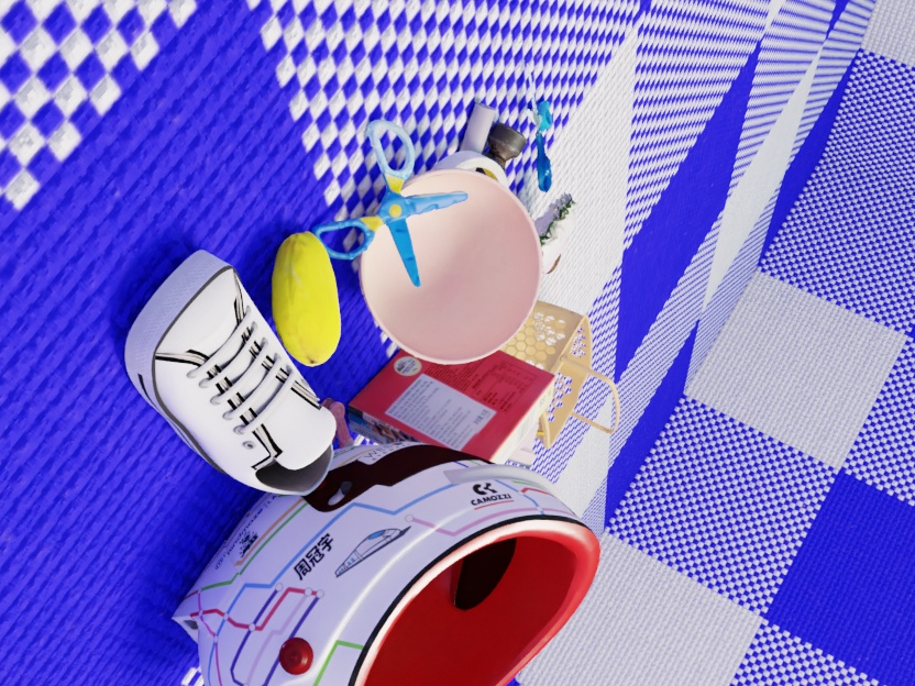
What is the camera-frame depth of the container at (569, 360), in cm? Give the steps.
Edges: (542, 301), (593, 427)
Actual size across the line of sight ≈ 16.5 cm
Size in pixels = sqrt((593 - 542)^2 + (427 - 301)^2) = 136 px
Focal length ≈ 1010 px
Distance = focal length * actual size / size in pixels = 1010 * 16.5 / 136 = 122.5 cm
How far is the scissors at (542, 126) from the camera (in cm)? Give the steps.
Edges: (532, 73), (544, 193)
Actual size across the line of sight ≈ 11.2 cm
Size in pixels = sqrt((544 - 532)^2 + (193 - 73)^2) = 121 px
Distance = focal length * actual size / size in pixels = 1010 * 11.2 / 121 = 93.5 cm
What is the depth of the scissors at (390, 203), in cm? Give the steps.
Edges: (400, 125), (331, 258)
Actual size across the line of sight ≈ 10.9 cm
Size in pixels = sqrt((400 - 331)^2 + (258 - 125)^2) = 150 px
Distance = focal length * actual size / size in pixels = 1010 * 10.9 / 150 = 73.4 cm
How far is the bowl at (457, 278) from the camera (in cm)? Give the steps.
Edges: (450, 169), (450, 364)
Actual size across the line of sight ≈ 15.7 cm
Size in pixels = 364 - 169 = 195 px
Distance = focal length * actual size / size in pixels = 1010 * 15.7 / 195 = 81.3 cm
